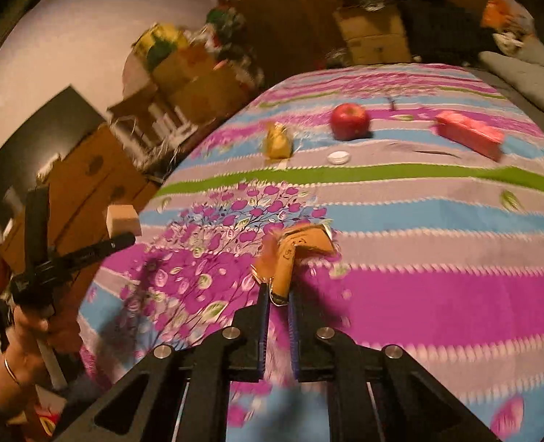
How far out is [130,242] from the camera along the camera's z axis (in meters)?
0.246

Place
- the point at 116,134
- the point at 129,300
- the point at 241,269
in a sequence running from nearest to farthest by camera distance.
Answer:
the point at 241,269 < the point at 129,300 < the point at 116,134

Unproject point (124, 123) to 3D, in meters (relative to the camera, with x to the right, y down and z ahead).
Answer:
(-0.974, -0.656, 1.135)

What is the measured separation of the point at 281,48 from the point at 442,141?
2233 mm

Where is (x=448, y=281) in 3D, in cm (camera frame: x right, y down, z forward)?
(15.0, 5.0, 14.0)

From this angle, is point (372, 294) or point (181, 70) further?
point (181, 70)

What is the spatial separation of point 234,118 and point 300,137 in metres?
0.407

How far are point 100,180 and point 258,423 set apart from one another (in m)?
1.084

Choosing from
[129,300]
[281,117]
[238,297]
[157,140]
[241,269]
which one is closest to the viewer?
[238,297]

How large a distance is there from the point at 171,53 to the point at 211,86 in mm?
398

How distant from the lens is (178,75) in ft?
3.853

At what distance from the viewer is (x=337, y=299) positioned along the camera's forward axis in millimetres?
176

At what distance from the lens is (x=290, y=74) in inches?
77.23

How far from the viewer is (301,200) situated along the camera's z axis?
0.939 ft

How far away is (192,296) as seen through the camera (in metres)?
0.233

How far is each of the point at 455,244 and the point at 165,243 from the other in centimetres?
39.1

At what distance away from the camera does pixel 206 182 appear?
1.411 feet

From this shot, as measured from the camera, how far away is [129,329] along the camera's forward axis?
0.227 m

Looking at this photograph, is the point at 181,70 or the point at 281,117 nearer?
the point at 281,117

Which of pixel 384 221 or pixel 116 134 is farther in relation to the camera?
pixel 116 134

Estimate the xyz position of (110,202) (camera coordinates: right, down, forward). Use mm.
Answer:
(-749, -97, 835)

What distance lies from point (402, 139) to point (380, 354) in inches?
14.09

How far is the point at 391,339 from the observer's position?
13.2 cm
